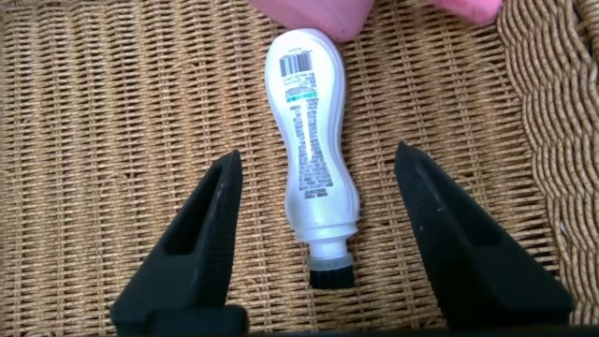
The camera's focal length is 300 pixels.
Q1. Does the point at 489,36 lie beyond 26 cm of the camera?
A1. No.

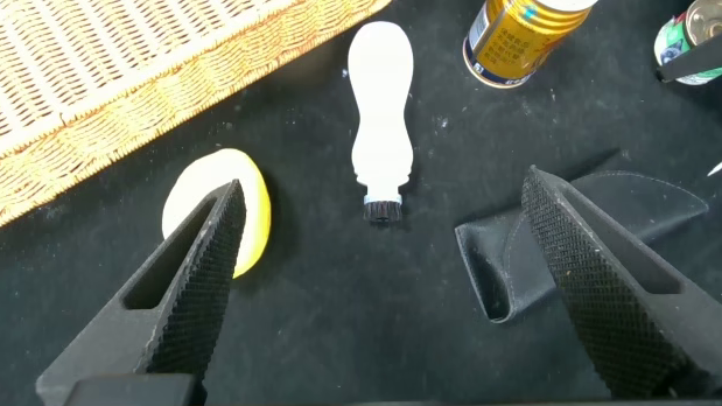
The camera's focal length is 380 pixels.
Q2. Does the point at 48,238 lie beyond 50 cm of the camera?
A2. No.

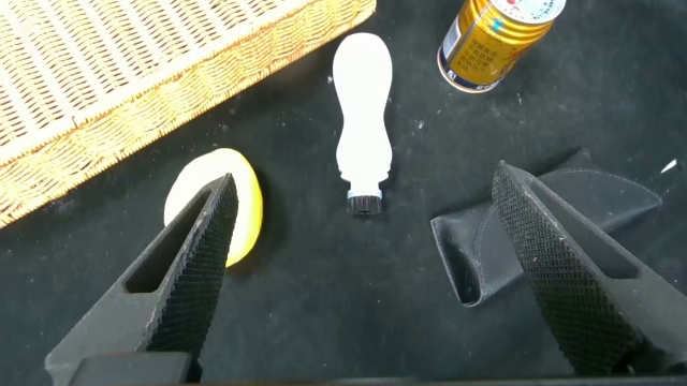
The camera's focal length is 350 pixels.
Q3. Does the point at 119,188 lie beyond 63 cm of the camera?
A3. No.

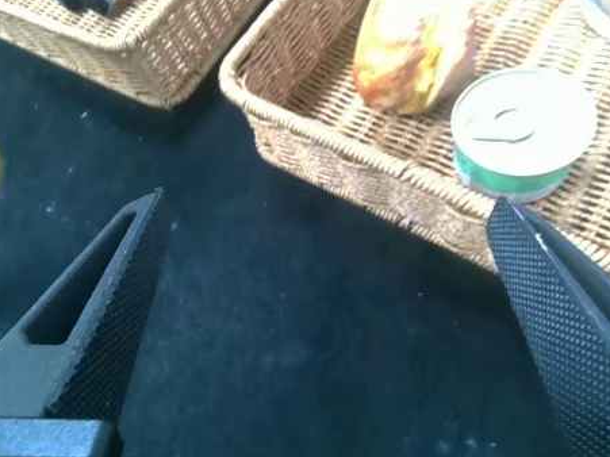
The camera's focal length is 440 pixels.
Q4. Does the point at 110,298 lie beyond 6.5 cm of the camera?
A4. Yes.

